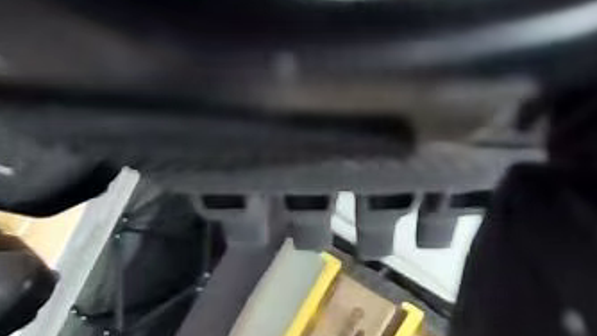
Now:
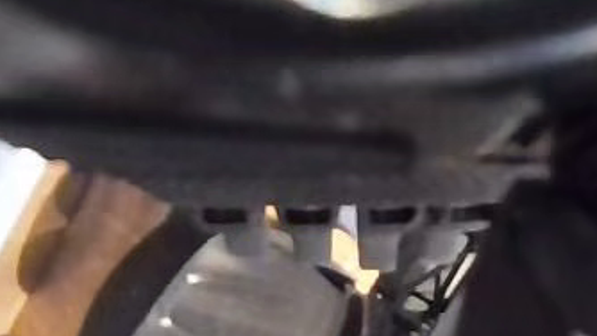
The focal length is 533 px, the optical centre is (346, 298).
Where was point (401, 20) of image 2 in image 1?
moved
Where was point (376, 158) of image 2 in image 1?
on the gripper
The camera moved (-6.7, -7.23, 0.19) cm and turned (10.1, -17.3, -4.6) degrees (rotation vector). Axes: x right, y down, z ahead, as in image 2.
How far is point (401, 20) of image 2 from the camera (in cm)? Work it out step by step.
Match in image 1: it moved, so can't triangulate
Estimated depth ≈ 4.8 cm
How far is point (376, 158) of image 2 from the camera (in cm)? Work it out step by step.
Match in image 1: it moves with the camera, so can't triangulate
Estimated depth ≈ 6.4 cm
